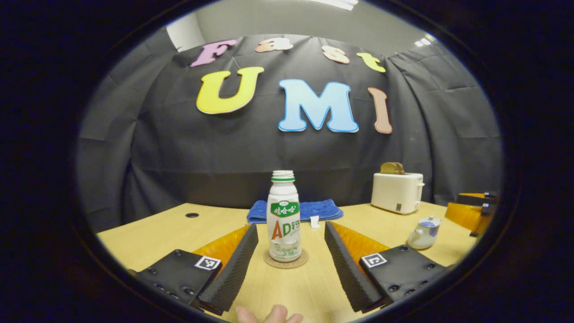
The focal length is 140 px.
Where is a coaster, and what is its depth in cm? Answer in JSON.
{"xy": [285, 260], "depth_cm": 22.1}
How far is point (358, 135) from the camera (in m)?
0.628
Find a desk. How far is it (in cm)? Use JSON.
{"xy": [215, 226], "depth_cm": 38.8}
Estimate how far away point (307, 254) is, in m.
0.250
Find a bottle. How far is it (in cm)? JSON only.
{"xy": [283, 216], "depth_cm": 21.6}
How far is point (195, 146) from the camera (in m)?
0.564
